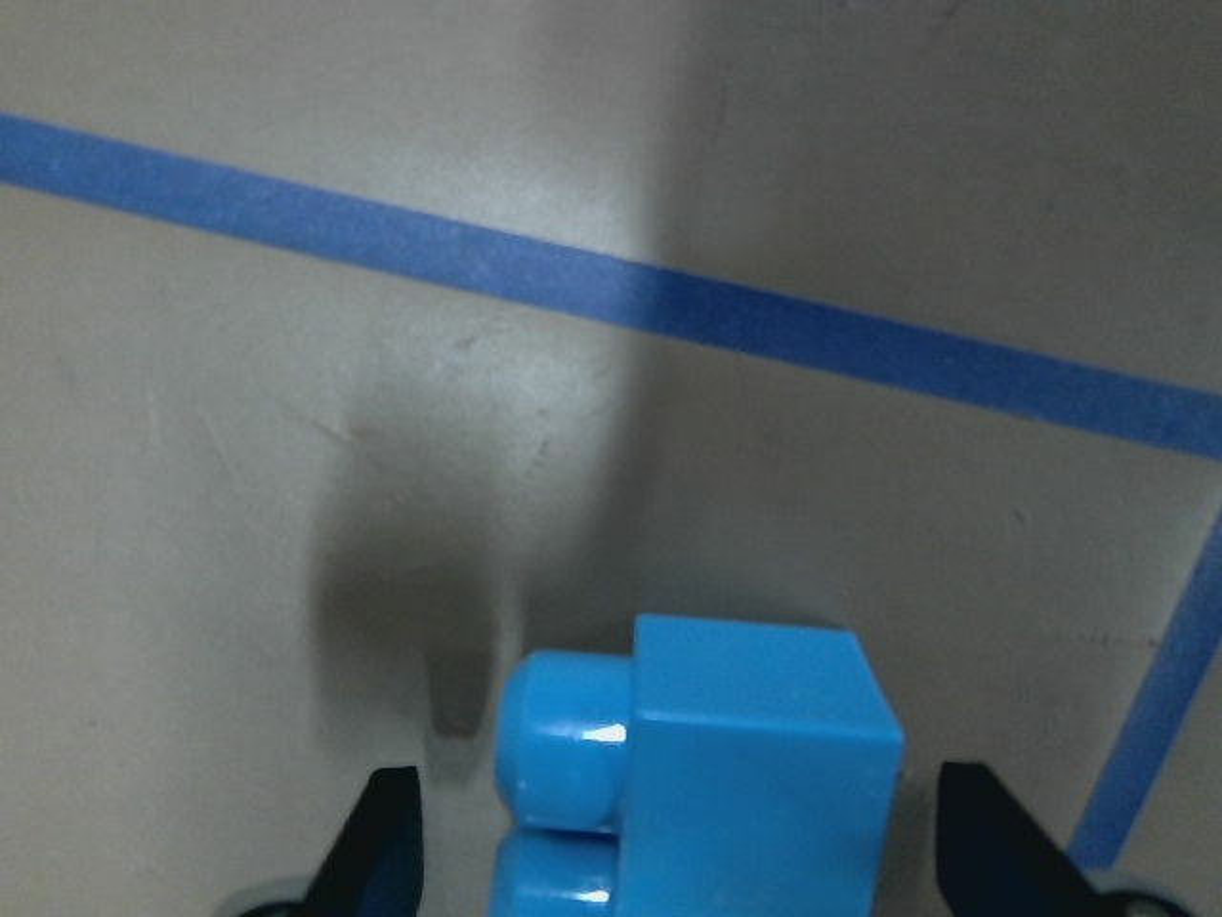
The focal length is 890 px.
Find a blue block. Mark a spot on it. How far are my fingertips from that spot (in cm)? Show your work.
Where the fingertips would meet: at (684, 779), depth: about 16.0 cm
Blue block: at (718, 763), depth: about 12.5 cm
Ahead = object depth - fingertip depth = 12.5 - 16.0 = -3.5 cm
Right of the fingertips: about 0.2 cm
Down from the fingertips: about -1.5 cm
Distance = sqrt(ahead^2 + right^2 + down^2) = sqrt((-3.5)^2 + 0.2^2 + (-1.5)^2) = 3.8 cm
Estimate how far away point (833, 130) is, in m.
0.130
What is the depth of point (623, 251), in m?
0.136
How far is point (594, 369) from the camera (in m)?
0.141
